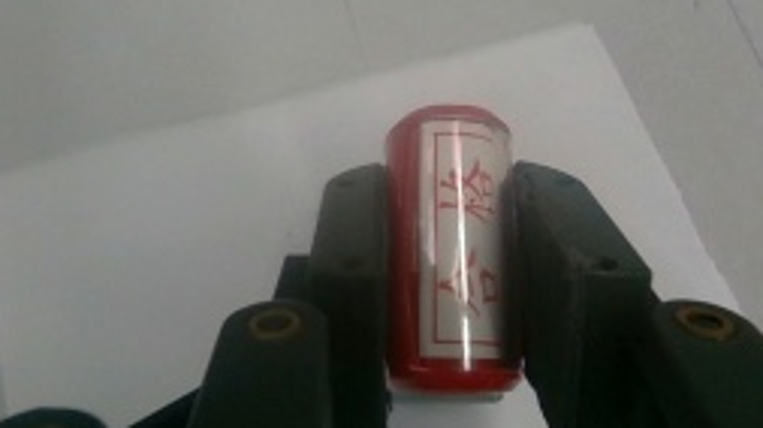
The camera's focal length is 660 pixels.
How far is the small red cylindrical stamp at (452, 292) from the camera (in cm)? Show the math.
True size ≈ 4.0 cm
Opposite edges: (450, 106), (454, 393)
Size in pixels = √((454 − 450)² + (393 − 106)²) = 287 px
Depth = focal length × true size / size in pixels = 660 × 4.0 / 287 = 9.2 cm
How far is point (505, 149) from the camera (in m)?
0.096
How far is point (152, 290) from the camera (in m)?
0.139
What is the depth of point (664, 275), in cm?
14.0
